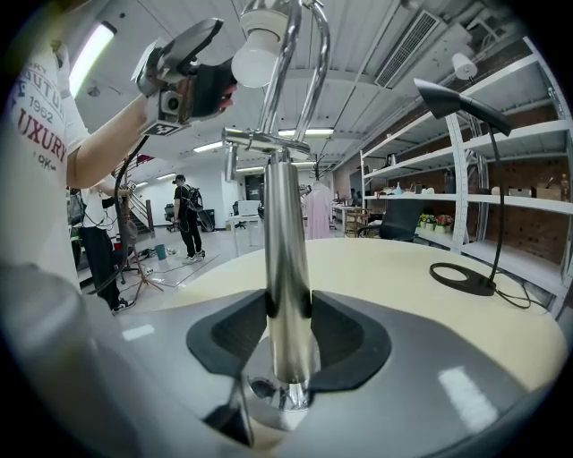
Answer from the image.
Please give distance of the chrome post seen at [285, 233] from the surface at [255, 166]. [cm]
458 cm
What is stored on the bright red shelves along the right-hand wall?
The shelves on the right are white, not red, and they hold various small items.
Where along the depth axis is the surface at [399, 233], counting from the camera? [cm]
113 cm
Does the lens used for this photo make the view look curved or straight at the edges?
The view looks curved, with a wide fisheye-style distortion and dark corners.
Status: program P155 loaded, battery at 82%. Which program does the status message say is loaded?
P155
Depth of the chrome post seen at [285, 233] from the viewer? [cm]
9 cm
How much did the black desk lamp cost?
Can't tell from the photo.
